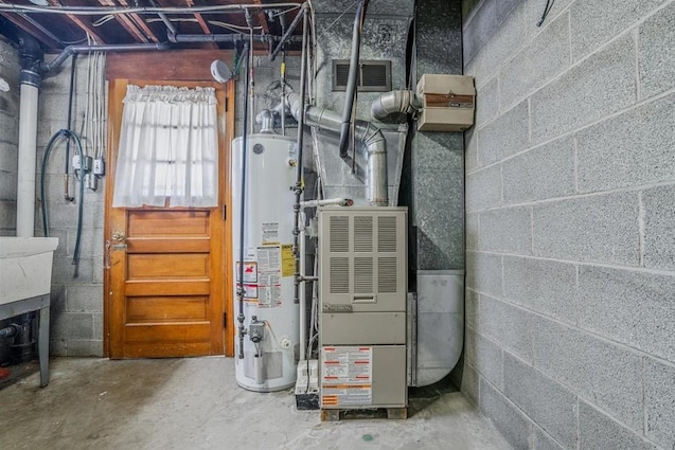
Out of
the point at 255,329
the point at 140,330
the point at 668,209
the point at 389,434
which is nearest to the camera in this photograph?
the point at 668,209

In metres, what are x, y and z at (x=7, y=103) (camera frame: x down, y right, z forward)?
(-0.97, -2.63, 2.54)

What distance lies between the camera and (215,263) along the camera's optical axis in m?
2.67

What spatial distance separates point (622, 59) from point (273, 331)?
2161 millimetres

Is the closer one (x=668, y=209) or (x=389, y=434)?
(x=668, y=209)

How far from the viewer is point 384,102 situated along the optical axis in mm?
1992

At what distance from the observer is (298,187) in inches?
84.5

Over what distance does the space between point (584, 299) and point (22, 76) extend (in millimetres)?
3977

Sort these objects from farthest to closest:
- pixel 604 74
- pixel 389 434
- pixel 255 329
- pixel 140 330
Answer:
1. pixel 140 330
2. pixel 255 329
3. pixel 389 434
4. pixel 604 74

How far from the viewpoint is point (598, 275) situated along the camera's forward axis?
108cm

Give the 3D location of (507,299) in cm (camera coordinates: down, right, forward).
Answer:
(37, 85, 160)

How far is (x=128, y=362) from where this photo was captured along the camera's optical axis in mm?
2561

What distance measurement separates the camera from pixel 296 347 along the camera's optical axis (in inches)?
87.1

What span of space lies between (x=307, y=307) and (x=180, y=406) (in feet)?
3.27

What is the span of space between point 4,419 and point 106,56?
2695 millimetres

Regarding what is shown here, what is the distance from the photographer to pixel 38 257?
84.0 inches

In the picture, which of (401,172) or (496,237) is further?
(401,172)

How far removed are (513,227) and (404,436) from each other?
1.21m

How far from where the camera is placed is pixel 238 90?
108 inches

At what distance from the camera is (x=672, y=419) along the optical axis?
85 cm

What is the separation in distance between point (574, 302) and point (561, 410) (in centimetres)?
44

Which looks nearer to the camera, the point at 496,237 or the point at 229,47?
the point at 496,237

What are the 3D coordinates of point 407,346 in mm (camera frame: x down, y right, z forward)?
(704, 404, 1833)
